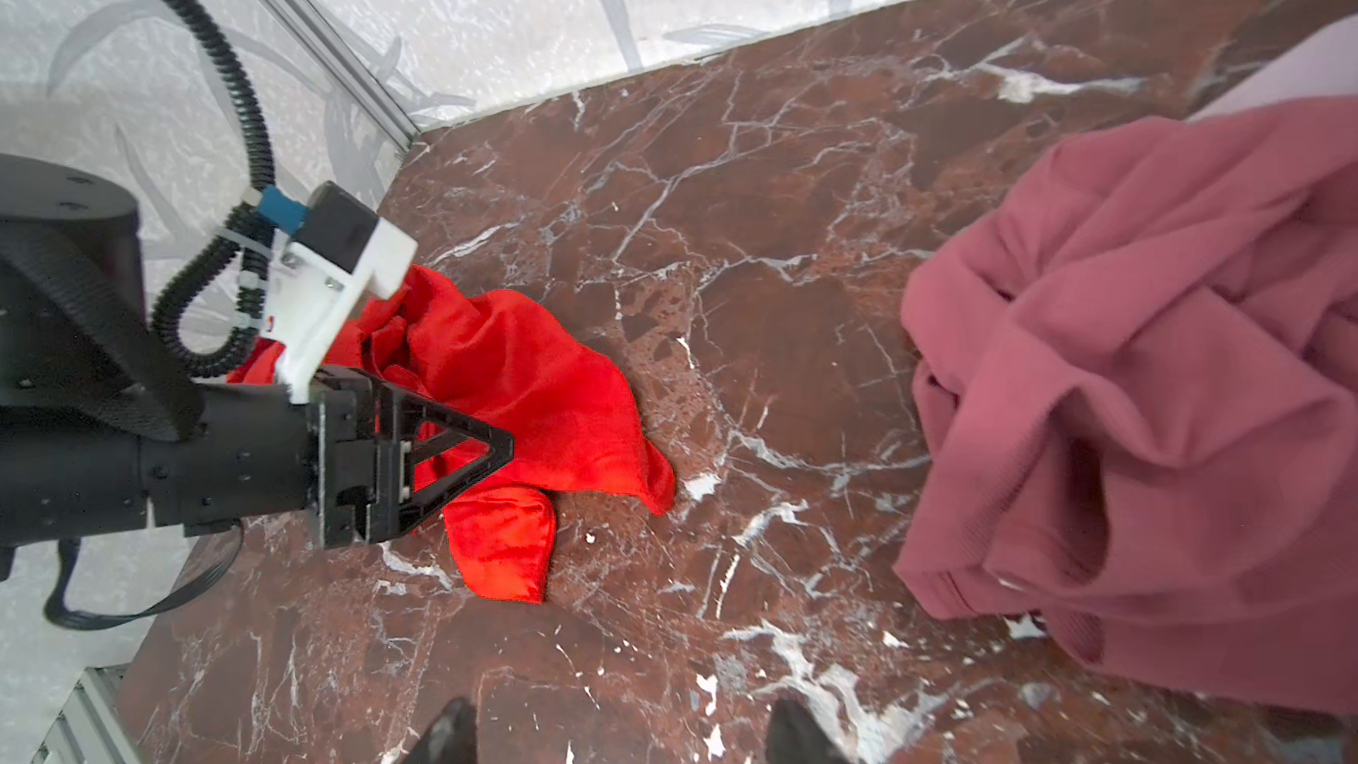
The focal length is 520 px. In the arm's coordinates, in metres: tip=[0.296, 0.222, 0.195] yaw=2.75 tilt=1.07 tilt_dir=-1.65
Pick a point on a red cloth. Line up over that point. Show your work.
Red cloth: pixel (1141, 325)
Going straight down, the gripper lands at: (808, 732)
Error right in the picture ≈ 0.143 m
Error up in the picture ≈ 0.110 m
Picture right, in the arm's axes = (cos(yaw), sin(yaw)) = (cos(2.75), sin(2.75)) = (-0.924, 0.382)
Picture up, in the arm's axes = (-sin(yaw), cos(yaw)) = (-0.382, -0.924)
Move = error right × picture right + error up × picture up = 0.143 × (-0.924, 0.382) + 0.110 × (-0.382, -0.924) = (-0.174, -0.047) m
Goal = tip + move = (0.296, 0.222) + (-0.174, -0.047) = (0.122, 0.175) m
Distance to move = √((-0.174)² + (-0.047)²) = 0.180 m
Lined up to begin with (within 0.02 m)? 0.180 ≥ 0.02, so no
